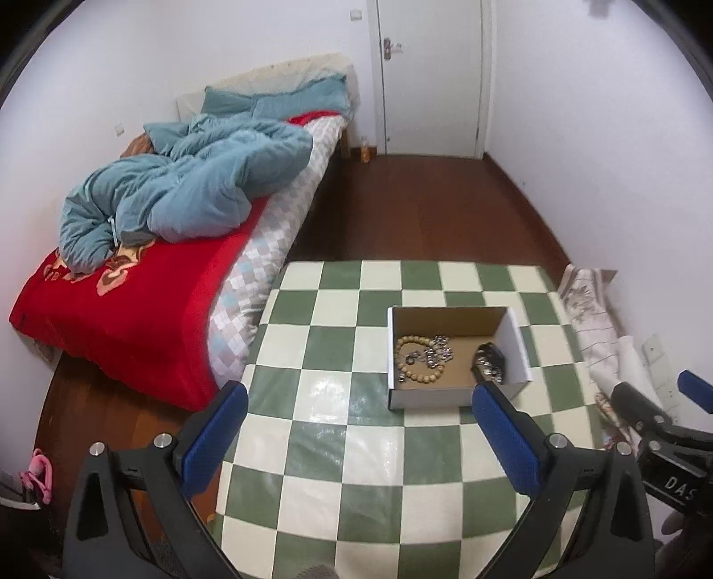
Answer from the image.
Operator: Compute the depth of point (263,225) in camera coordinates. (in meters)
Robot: 0.645 meters
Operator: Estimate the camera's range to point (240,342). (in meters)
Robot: 0.450 meters
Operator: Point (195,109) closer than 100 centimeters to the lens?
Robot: no
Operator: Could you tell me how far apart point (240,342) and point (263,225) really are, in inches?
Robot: 13.1 inches
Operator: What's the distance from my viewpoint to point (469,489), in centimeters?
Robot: 26.7 centimeters
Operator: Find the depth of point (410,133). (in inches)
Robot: 77.9 inches
